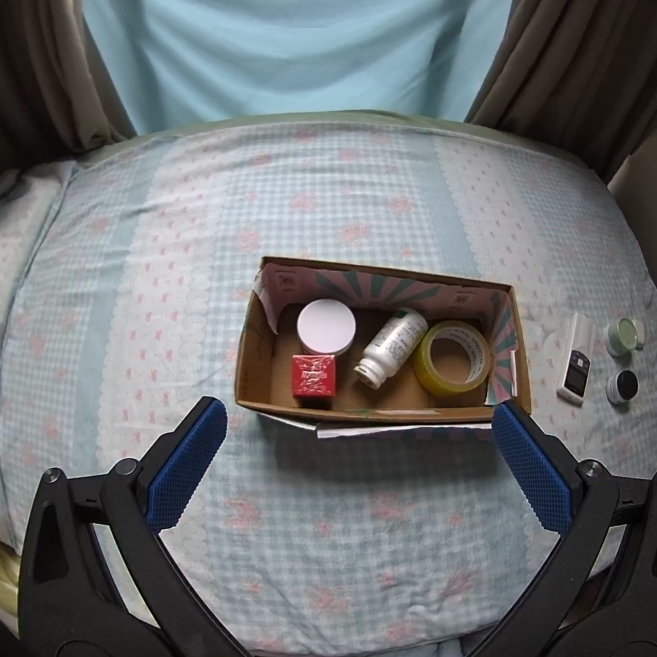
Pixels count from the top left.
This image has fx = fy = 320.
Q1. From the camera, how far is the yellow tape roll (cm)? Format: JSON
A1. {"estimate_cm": 41.6}

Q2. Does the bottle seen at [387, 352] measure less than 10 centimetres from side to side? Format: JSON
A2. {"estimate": true}

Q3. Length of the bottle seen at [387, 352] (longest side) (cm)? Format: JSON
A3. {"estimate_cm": 11.2}

